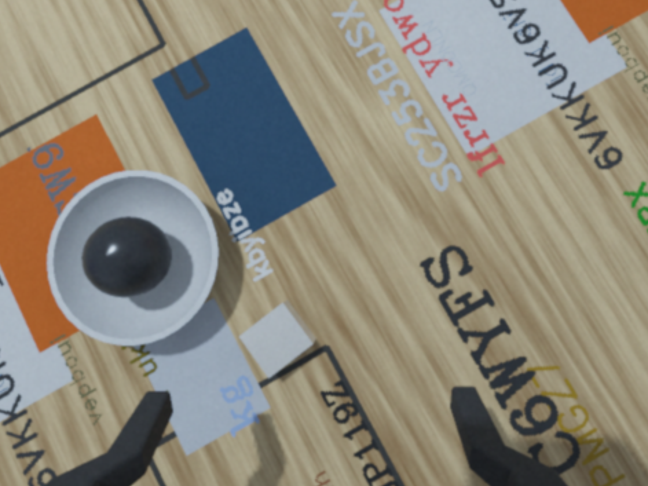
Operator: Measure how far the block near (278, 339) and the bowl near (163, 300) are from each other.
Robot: 0.067 meters.
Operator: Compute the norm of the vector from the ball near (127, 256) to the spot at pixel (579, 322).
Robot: 0.226 meters.
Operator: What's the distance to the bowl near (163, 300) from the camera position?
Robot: 0.238 meters.
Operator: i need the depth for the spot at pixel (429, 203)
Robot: 0.231 meters.
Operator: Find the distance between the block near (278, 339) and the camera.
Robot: 0.223 meters.
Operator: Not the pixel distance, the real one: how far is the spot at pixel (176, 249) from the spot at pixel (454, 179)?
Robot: 0.155 meters.
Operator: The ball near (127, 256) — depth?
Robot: 0.202 meters.
